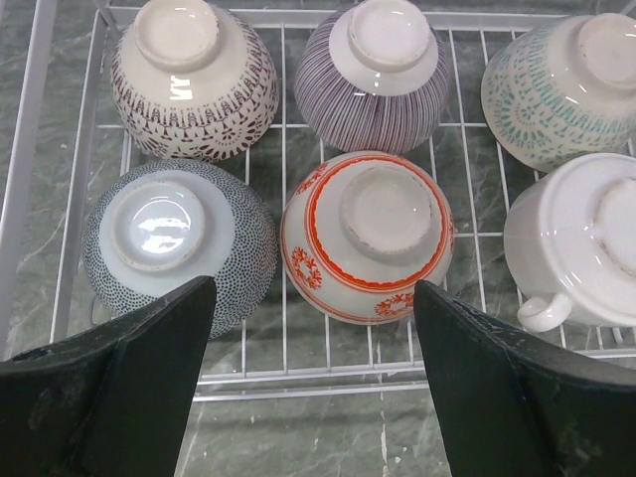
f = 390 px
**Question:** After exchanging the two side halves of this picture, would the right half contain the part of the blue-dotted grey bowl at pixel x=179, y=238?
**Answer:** yes

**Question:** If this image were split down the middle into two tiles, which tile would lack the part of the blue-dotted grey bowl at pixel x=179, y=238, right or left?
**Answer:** right

